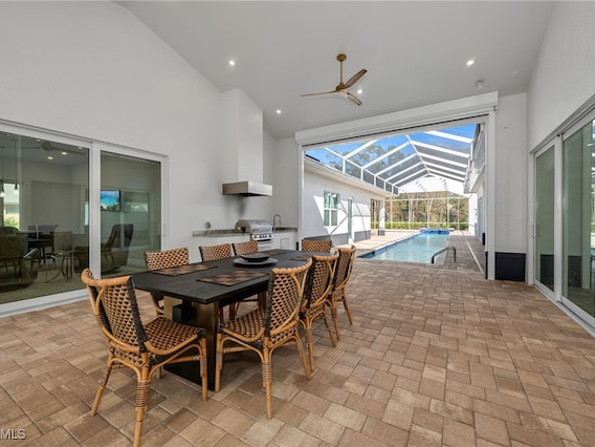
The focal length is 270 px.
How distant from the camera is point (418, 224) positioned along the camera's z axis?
813 inches

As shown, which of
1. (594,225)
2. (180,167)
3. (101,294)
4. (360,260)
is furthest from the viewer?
(360,260)

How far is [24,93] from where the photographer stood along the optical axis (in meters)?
3.05

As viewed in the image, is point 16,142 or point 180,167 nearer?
point 16,142

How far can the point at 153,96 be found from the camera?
4464mm

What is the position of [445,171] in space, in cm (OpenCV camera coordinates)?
(753, -265, 1394)

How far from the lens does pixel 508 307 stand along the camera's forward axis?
356 centimetres

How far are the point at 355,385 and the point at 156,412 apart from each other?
4.21 ft

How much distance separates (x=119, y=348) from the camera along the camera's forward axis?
4.84 feet

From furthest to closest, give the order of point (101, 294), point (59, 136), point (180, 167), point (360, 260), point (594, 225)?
point (360, 260)
point (180, 167)
point (59, 136)
point (594, 225)
point (101, 294)

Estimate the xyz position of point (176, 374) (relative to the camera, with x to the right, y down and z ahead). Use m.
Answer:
(-0.92, 1.14, 2.01)

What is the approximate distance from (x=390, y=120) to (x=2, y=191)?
6.36 m

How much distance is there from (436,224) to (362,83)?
18.2m

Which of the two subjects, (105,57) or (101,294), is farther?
(105,57)

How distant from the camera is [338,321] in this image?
309 centimetres

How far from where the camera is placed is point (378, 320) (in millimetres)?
3089

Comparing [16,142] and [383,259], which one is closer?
[16,142]

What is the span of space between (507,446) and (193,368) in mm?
1903

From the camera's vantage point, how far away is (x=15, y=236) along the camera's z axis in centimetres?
311

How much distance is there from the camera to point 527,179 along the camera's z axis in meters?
4.92

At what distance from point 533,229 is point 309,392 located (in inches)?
198

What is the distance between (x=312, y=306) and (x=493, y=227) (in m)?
4.54

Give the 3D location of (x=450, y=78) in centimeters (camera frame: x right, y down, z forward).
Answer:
(267, -253, 477)
